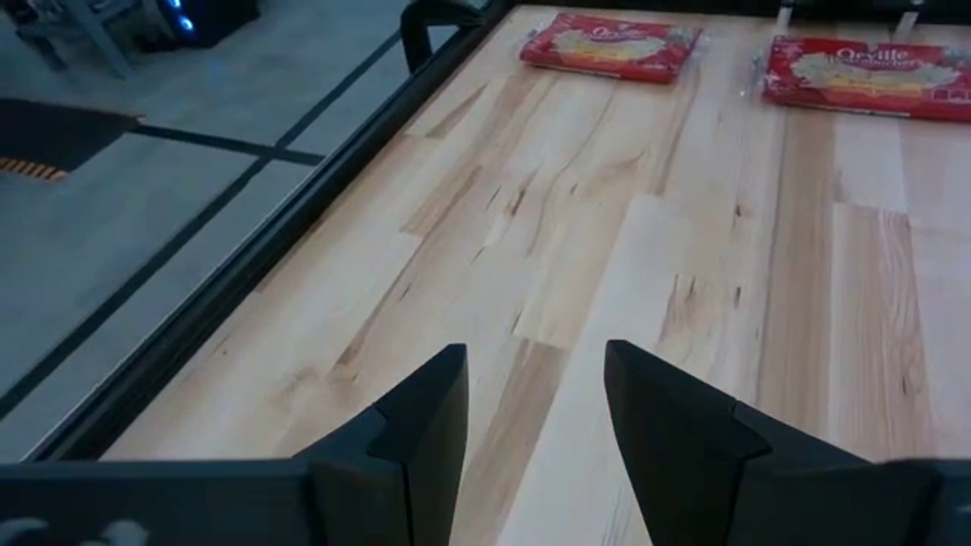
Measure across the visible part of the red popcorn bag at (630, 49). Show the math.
Real size ≈ 16.4 cm
Opposite edges: (531, 39), (688, 56)
Size in the image = sqrt((688 - 531)^2 + (56 - 39)^2) = 158 px
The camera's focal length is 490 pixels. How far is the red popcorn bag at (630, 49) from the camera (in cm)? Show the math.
Depth = focal length * real size / size in the image = 490 * 16.4 / 158 = 50.9 cm
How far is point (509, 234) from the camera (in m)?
0.363
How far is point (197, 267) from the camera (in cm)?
158.0
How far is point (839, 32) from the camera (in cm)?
49.8
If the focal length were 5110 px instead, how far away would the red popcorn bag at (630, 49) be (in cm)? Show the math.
Depth = focal length * real size / size in the image = 5110 * 16.4 / 158 = 530.4 cm
